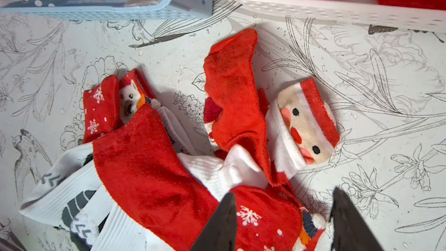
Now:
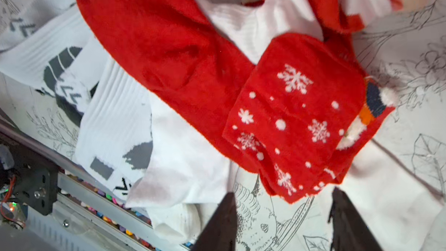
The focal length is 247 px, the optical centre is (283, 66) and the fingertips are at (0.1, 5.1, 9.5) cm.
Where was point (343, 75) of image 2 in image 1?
[283, 209]
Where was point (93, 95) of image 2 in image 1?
[100, 230]
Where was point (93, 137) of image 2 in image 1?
out of view
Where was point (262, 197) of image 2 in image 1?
out of view
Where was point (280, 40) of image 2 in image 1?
[235, 190]
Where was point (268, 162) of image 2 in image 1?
out of view
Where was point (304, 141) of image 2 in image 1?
out of view
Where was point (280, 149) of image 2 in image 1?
out of view
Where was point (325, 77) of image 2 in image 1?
[270, 212]
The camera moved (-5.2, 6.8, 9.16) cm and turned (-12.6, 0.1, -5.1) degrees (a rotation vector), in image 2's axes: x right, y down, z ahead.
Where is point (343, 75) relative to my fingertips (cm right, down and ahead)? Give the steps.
In image 1: (283, 209)
Lens distortion: small
Without the rotation = (283, 209) rotated by (12.6, -0.1, 5.1) degrees = (273, 143)
Disparity in x = 273 - 343 = -70 px
Pixels from centre = 273 - 283 = -10 px
Depth = (focal length * move right - pixels from centre * move ahead) / disparity = (247 * (-5.2) - (-10) * 9.16) / (-70) = (-1284.4 - (-91.6)) / (-70) = -1192.8 / (-70) = 17.0 cm
Right of the camera = (x - centre x) * depth / focal length = (343 - 283) * 17.0 / 247 = 4.1 cm
Down from the camera = (y - centre y) * depth / focal length = (75 - 66) * 17.0 / 247 = 0.6 cm
From the fingertips = (right, down, depth) - fingertips = (4.1, 0.6, 17.0) - (0.1, 5.1, 9.5) = (4.0, -4.5, 7.5) cm
Would closing now pinch that exact spot? no
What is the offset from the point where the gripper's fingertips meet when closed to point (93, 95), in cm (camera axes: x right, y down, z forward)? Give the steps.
In image 1: (100, 230)
Lens distortion: small, but non-square pixels can throw off triangulation
Depth ≈ 23.5 cm
Right of the camera ≈ -18.2 cm
Down from the camera ≈ 2.6 cm
From the fingertips = (right, down, depth) - fingertips = (-18.2, 2.6, 23.5) - (0.1, 5.1, 9.5) = (-18.3, -2.5, 14.0) cm
Would closing now pinch that exact spot? no
